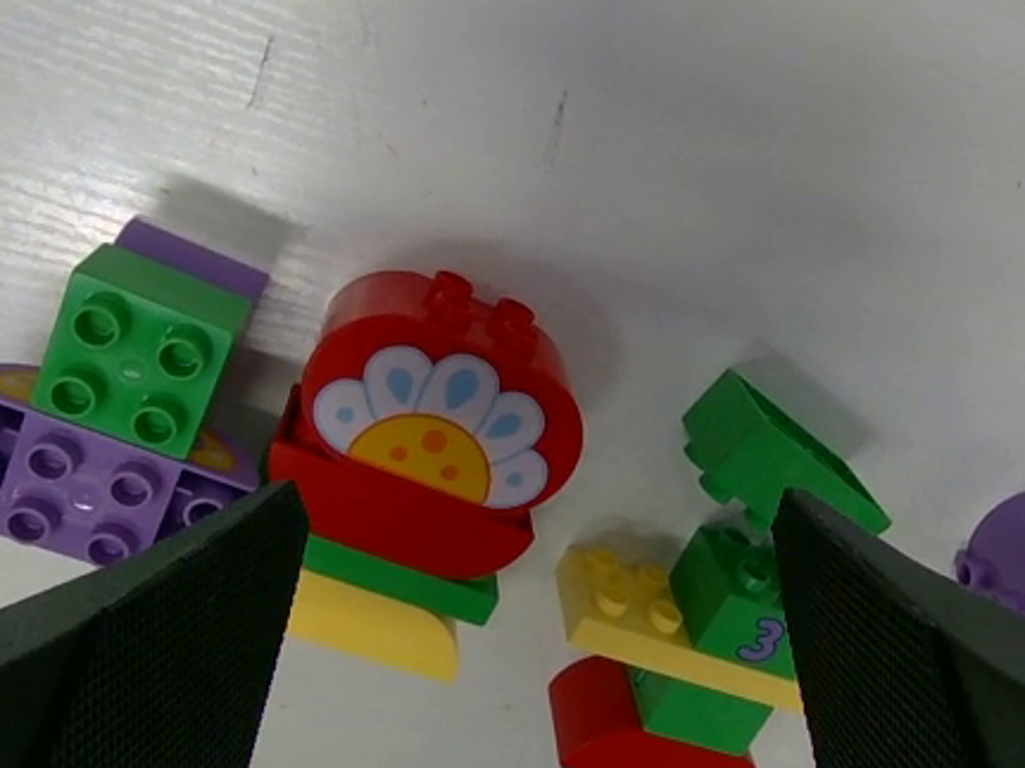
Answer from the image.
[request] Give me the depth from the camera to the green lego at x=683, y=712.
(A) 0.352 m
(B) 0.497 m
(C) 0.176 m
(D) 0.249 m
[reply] D
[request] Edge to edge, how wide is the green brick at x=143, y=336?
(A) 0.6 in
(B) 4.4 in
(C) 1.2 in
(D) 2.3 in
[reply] C
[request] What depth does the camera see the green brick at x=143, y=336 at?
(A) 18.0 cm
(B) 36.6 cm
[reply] A
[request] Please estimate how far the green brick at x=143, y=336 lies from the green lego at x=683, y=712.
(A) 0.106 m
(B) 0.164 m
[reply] B
